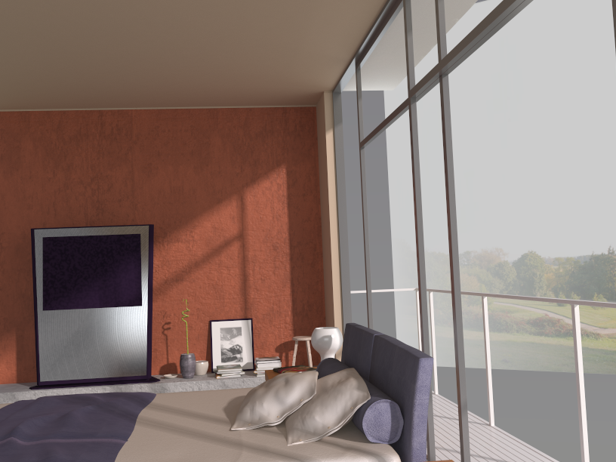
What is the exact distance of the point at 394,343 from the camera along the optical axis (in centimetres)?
327

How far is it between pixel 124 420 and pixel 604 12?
22.1 metres

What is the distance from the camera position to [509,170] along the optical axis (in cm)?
2279

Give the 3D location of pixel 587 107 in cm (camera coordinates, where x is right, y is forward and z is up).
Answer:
(892, 2152, 394)

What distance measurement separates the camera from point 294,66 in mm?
6029

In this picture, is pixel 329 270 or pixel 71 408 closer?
pixel 71 408

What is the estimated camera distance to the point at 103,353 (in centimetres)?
660

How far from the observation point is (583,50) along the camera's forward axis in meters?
21.6

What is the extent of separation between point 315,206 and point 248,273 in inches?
41.4

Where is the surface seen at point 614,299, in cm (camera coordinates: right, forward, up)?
(952, 2097, -212)

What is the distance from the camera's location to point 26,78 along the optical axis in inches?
236

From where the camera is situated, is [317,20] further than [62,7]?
Yes

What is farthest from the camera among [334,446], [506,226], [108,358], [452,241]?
[506,226]

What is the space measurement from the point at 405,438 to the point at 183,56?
12.8ft

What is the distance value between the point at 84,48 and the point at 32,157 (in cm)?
222

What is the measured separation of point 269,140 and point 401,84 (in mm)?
18539

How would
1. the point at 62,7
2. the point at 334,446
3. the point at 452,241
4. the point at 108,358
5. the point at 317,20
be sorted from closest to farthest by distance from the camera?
the point at 334,446
the point at 452,241
the point at 62,7
the point at 317,20
the point at 108,358

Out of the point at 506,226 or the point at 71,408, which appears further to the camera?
the point at 506,226

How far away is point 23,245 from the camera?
7014 mm

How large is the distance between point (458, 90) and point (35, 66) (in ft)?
65.6

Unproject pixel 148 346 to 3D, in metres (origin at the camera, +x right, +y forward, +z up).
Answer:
(-1.60, 6.67, -1.16)

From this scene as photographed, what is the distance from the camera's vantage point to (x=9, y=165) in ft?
23.1

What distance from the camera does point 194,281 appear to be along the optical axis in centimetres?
722
